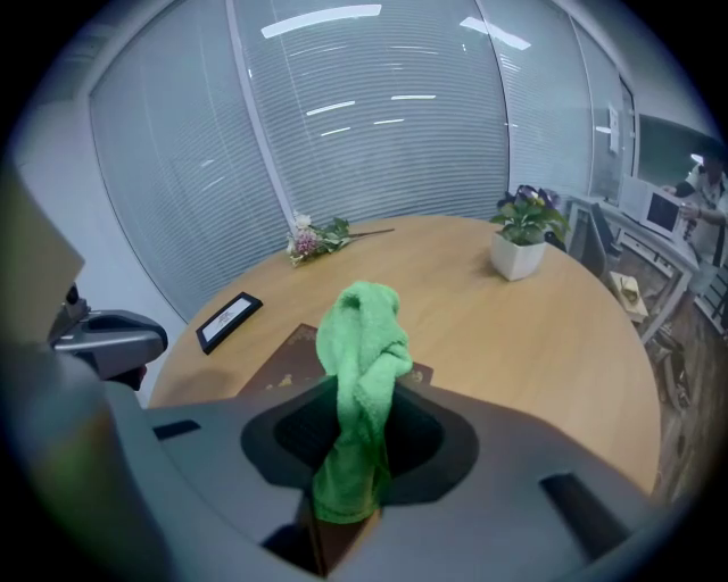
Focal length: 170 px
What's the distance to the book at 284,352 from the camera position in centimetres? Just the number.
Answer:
16.4
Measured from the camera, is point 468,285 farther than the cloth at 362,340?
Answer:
yep
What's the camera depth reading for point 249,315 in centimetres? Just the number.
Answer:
31.5
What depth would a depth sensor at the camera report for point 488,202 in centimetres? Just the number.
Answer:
71.9
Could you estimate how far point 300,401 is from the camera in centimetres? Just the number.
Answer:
6.6
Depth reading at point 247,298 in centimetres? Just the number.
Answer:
35.8
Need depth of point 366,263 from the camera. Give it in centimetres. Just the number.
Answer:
38.1
